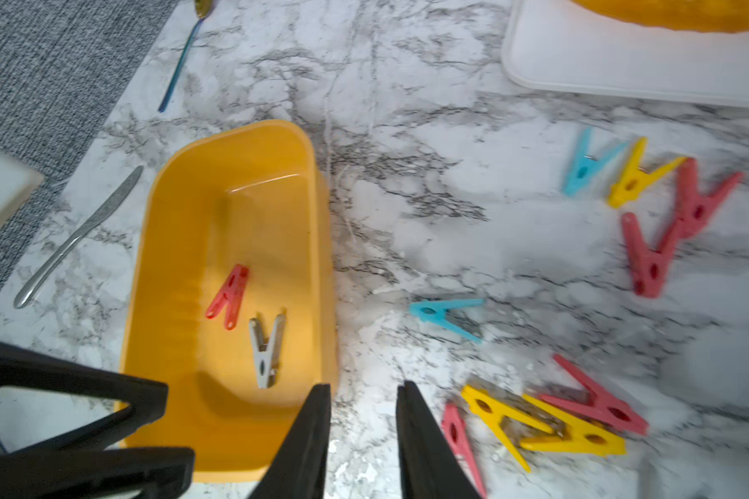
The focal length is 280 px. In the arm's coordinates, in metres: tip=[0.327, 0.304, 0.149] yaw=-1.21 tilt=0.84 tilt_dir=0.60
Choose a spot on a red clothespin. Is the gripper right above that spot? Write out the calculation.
Red clothespin: at (607, 410)
Spot straight below the gripper: (409, 373)
Gap right in the image ≈ 0.121 m
Gap up in the image ≈ -0.016 m
Image right, in the arm's axes = (cos(yaw), sin(yaw)) = (cos(-1.21), sin(-1.21)) = (0.353, -0.936)
Image up, in the arm's axes = (-sin(yaw), cos(yaw)) = (0.936, 0.353)
Move = gap right × image right + gap up × image up = 0.121 × (0.353, -0.936) + (-0.016) × (0.936, 0.353) = (0.028, -0.119) m
Goal = tip + move = (0.327, 0.304) + (0.028, -0.119) = (0.355, 0.185) m
Distance to move = √(0.028² + (-0.119)²) = 0.122 m
Lined up (within 0.02 m)? 0.122 ≥ 0.02, so no
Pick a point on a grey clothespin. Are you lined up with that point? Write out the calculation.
Grey clothespin: at (265, 350)
Spot straight below the gripper: (409, 373)
Gap right in the image ≈ -0.125 m
Gap up in the image ≈ 0.014 m
Image right, in the arm's axes = (cos(yaw), sin(yaw)) = (cos(-1.21), sin(-1.21)) = (0.353, -0.936)
Image up, in the arm's axes = (-sin(yaw), cos(yaw)) = (0.936, 0.353)
Move = gap right × image right + gap up × image up = -0.125 × (0.353, -0.936) + 0.014 × (0.936, 0.353) = (-0.031, 0.122) m
Goal = tip + move = (0.327, 0.304) + (-0.031, 0.122) = (0.296, 0.426) m
Distance to move = √((-0.031)² + 0.122²) = 0.126 m
Lined up (within 0.02 m)? 0.126 ≥ 0.02, so no
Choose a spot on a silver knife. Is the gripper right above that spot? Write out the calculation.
Silver knife: at (110, 204)
Spot straight below the gripper: (409, 373)
Gap right in the image ≈ -0.377 m
Gap up in the image ≈ 0.177 m
Image right, in the arm's axes = (cos(yaw), sin(yaw)) = (cos(-1.21), sin(-1.21)) = (0.353, -0.936)
Image up, in the arm's axes = (-sin(yaw), cos(yaw)) = (0.936, 0.353)
Move = gap right × image right + gap up × image up = -0.377 × (0.353, -0.936) + 0.177 × (0.936, 0.353) = (0.033, 0.415) m
Goal = tip + move = (0.327, 0.304) + (0.033, 0.415) = (0.360, 0.719) m
Distance to move = √(0.033² + 0.415²) = 0.416 m
Lined up (within 0.02 m)? 0.416 ≥ 0.02, so no
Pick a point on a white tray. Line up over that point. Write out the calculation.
White tray: at (568, 50)
Spot straight below the gripper: (409, 373)
Gap right in the image ≈ 0.156 m
Gap up in the image ≈ 0.255 m
Image right, in the arm's axes = (cos(yaw), sin(yaw)) = (cos(-1.21), sin(-1.21)) = (0.353, -0.936)
Image up, in the arm's axes = (-sin(yaw), cos(yaw)) = (0.936, 0.353)
Move = gap right × image right + gap up × image up = 0.156 × (0.353, -0.936) + 0.255 × (0.936, 0.353) = (0.294, -0.056) m
Goal = tip + move = (0.327, 0.304) + (0.294, -0.056) = (0.621, 0.248) m
Distance to move = √(0.294² + (-0.056)²) = 0.299 m
Lined up to begin with (within 0.02 m)? 0.299 ≥ 0.02, so no
